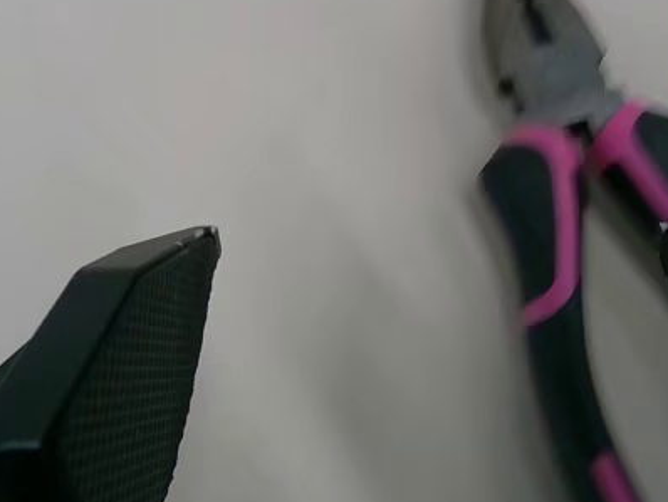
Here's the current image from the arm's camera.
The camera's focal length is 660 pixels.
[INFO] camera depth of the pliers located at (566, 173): 0.15 m.
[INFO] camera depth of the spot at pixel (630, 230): 0.16 m.
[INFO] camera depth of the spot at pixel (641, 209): 0.15 m.
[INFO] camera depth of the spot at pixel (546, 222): 0.15 m.
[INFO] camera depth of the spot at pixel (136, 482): 0.08 m.
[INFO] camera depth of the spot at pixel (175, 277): 0.09 m.
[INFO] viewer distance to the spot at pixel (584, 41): 0.16 m.
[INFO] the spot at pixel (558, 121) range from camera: 0.16 m.
